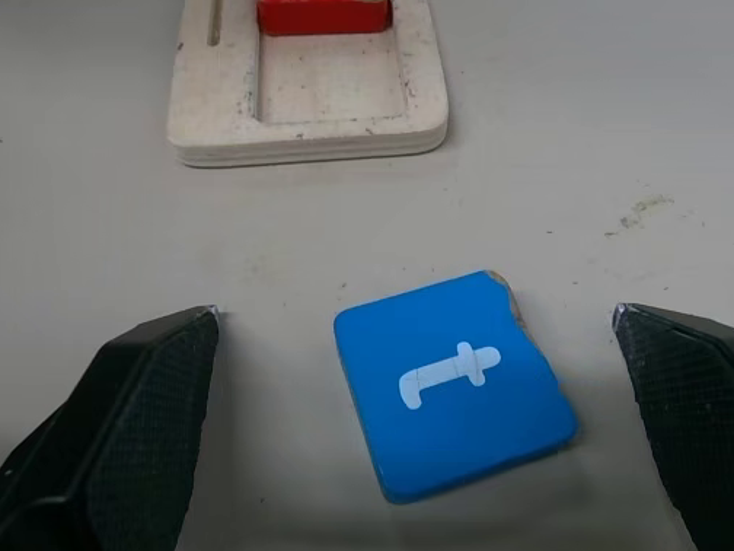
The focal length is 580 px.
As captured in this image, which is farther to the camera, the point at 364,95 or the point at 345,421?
the point at 364,95

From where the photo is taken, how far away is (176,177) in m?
0.120

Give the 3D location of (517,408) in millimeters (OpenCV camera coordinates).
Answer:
(23, 21, 90)

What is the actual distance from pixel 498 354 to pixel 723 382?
0.032 meters

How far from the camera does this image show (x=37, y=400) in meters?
0.095

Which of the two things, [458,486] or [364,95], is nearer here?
[458,486]

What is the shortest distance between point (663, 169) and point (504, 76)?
0.041 meters

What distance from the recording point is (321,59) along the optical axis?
135 mm

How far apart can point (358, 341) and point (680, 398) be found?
0.047 metres

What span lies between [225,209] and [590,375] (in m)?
0.075

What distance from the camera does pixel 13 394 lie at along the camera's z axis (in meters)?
0.096

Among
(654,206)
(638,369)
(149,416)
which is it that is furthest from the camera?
(654,206)

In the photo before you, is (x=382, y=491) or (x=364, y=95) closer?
(x=382, y=491)

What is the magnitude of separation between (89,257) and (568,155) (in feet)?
0.324

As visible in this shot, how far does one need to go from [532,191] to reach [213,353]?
0.069 m

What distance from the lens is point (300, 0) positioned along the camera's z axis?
0.439 ft

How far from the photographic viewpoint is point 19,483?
0.057 meters

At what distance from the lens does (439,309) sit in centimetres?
9.8

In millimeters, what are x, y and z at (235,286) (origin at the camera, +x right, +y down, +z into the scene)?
(-24, 2, 106)

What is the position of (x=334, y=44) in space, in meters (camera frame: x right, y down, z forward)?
(-0.008, -0.056, 0.138)

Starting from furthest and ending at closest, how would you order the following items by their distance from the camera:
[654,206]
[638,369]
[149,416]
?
[654,206], [638,369], [149,416]

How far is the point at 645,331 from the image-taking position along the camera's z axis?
8.7 cm

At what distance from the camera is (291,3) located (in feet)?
0.439
